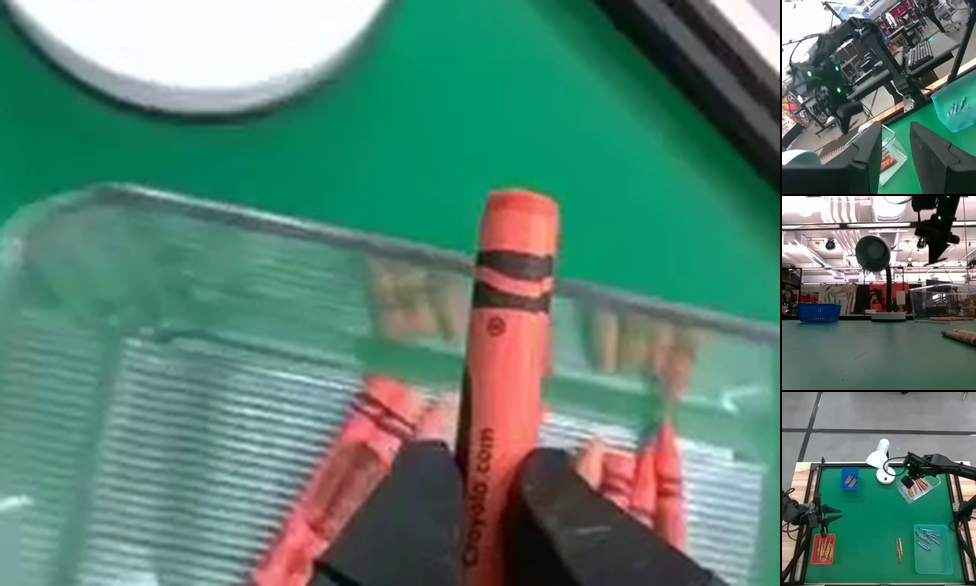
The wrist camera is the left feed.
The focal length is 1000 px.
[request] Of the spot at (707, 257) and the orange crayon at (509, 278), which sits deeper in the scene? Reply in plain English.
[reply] It would be the spot at (707, 257).
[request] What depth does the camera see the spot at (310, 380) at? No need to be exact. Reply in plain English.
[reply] 12 in.
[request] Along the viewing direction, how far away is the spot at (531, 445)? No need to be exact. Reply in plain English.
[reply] The camera is 4 in from the spot at (531, 445).
